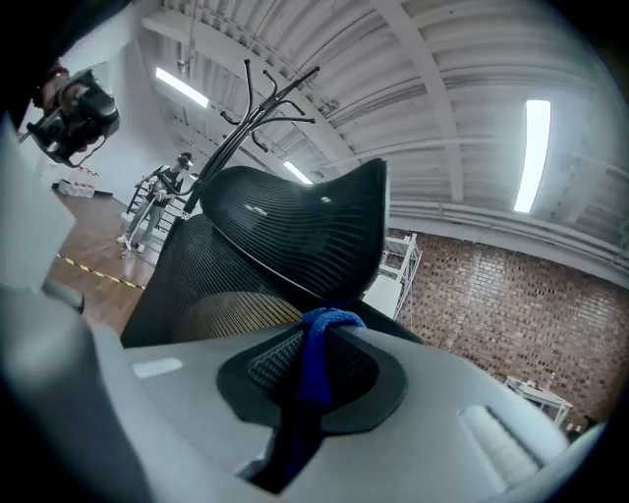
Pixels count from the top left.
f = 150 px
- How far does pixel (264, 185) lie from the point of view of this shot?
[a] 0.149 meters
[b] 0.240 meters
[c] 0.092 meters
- [b] 0.240 meters
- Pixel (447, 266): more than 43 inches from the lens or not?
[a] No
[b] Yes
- [b] Yes
